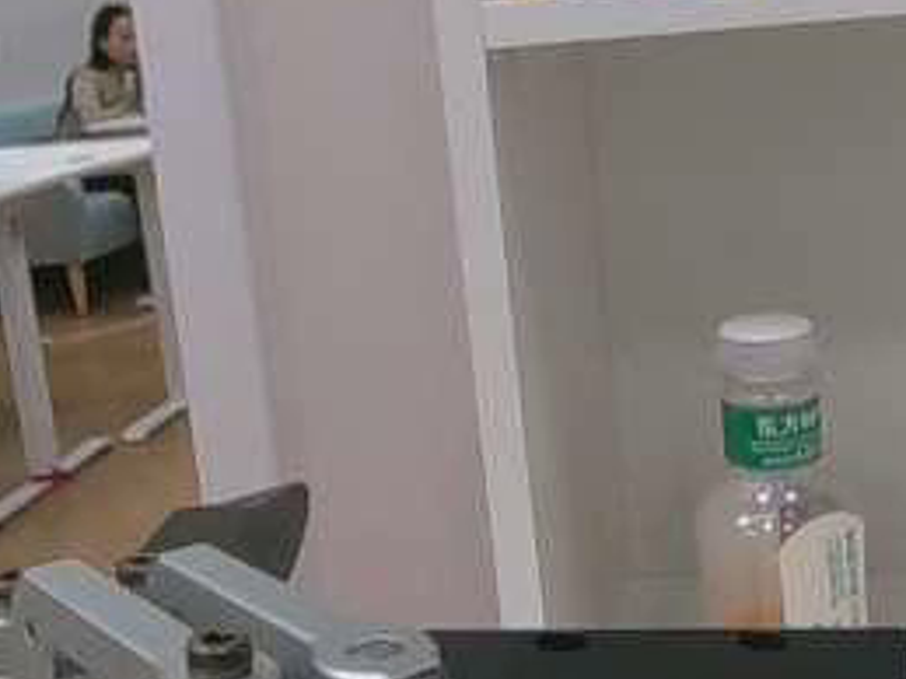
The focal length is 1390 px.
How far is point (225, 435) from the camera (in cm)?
83.4
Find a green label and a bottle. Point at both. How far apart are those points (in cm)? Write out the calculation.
Green label: at (771, 439), depth ≈ 55.3 cm
Bottle: at (778, 540), depth ≈ 55.0 cm
Offset in the image plane ≈ 4.0 cm
Depth offset = 55.3 - 55.0 = 0.3 cm
Total distance = √(offset in the image plane² + depth offset²) = √(4.0² + 0.3²) = 4.0 cm
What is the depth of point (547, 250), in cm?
61.6
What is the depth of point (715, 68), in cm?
74.2
